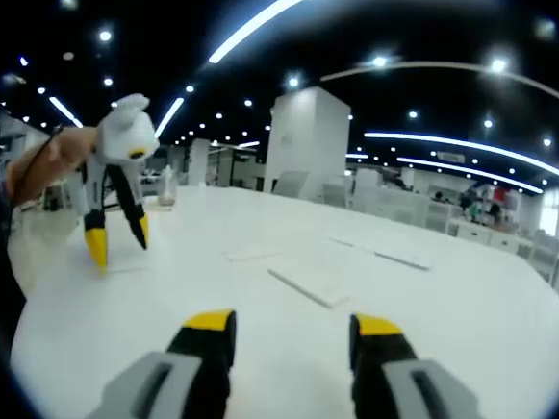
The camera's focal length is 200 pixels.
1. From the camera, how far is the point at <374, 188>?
1.10 m
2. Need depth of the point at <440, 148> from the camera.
4.24 m
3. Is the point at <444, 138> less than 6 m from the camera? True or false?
true
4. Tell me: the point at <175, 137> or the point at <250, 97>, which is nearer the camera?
the point at <250, 97>
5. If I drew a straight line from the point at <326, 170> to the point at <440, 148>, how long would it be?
4.02 m
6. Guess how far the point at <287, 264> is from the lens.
0.30 m
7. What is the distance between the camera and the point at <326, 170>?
3.36 m
